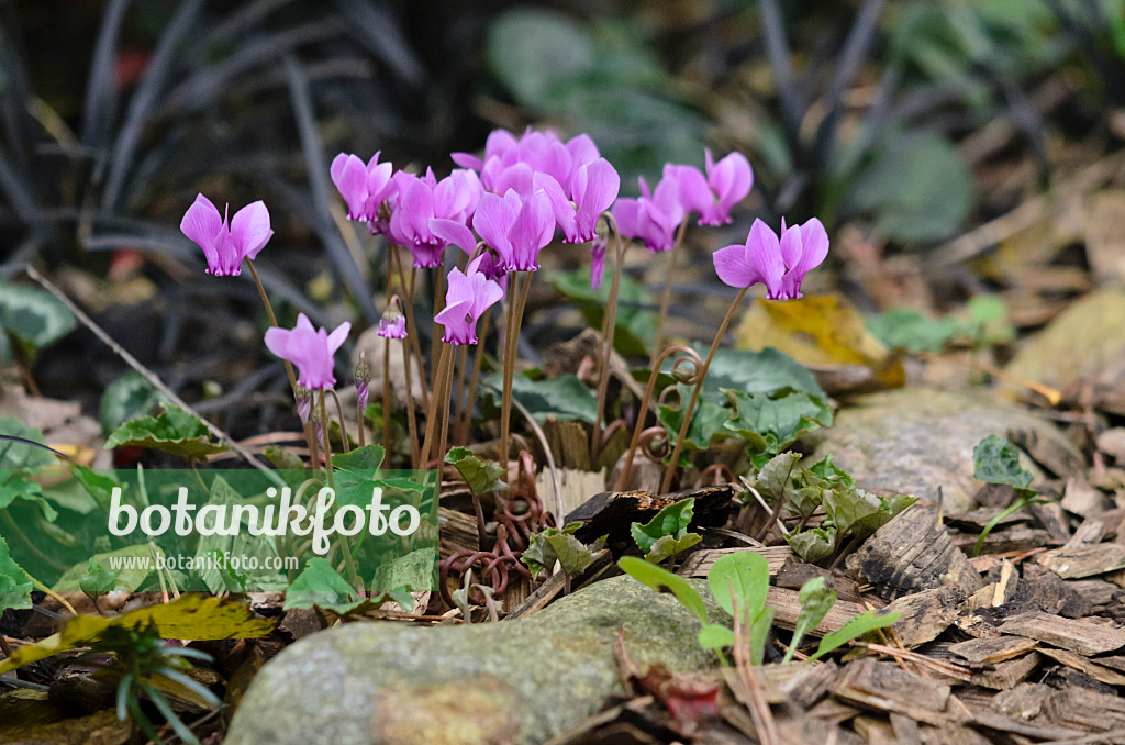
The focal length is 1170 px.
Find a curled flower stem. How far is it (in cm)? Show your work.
Position in the image: (608, 351)
Edges: (592, 463), (619, 233)
Apparent span = √((619 − 592)² + (463 − 233)²) = 232 px
Real span ≈ 6.9 cm
Distance = focal length × real span / apparent span = 1170 × 6.9 / 232 = 34.8 cm
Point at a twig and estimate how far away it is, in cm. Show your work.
Position in the image: (142, 369)
Edges: (28, 268), (279, 481)
Apparent span = √((279 − 28)² + (481 − 268)²) = 329 px
Real span ≈ 10.4 cm
Distance = focal length × real span / apparent span = 1170 × 10.4 / 329 = 37.0 cm
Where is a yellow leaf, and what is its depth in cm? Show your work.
Position in the image: (817, 335)
Edges: (744, 315), (901, 365)
Apparent span = √((901 − 744)² + (365 − 315)²) = 165 px
Real span ≈ 6.3 cm
Distance = focal length × real span / apparent span = 1170 × 6.3 / 165 = 44.7 cm
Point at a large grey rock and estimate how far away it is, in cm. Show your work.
Position in the image: (929, 440)
Edges: (805, 440), (1069, 440)
Apparent span = 1069 − 805 = 264 px
Real span ≈ 8.8 cm
Distance = focal length × real span / apparent span = 1170 × 8.8 / 264 = 39.0 cm
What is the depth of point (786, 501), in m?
0.33
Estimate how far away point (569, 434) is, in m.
0.36
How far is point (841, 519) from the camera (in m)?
0.32
